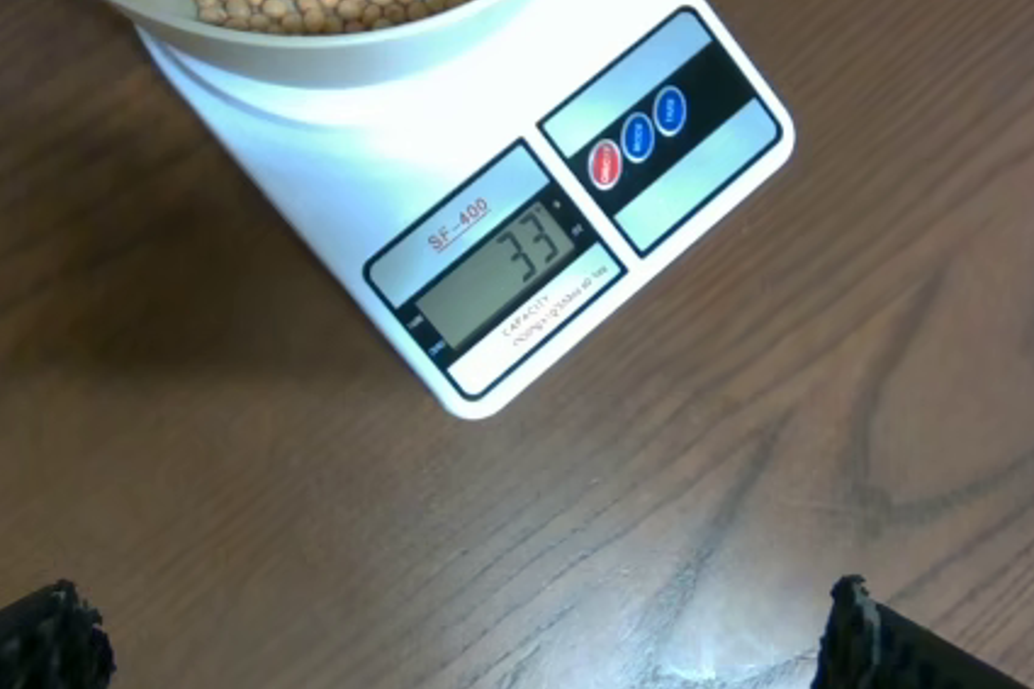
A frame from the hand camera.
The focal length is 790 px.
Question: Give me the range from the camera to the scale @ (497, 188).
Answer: 25.2 centimetres.

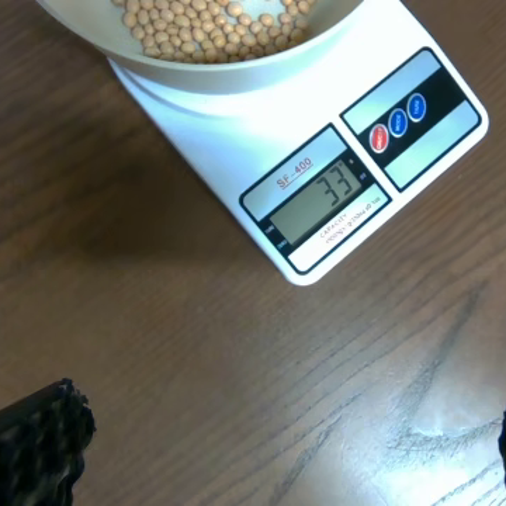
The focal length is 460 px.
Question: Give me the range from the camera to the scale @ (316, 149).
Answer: 25.1 centimetres.

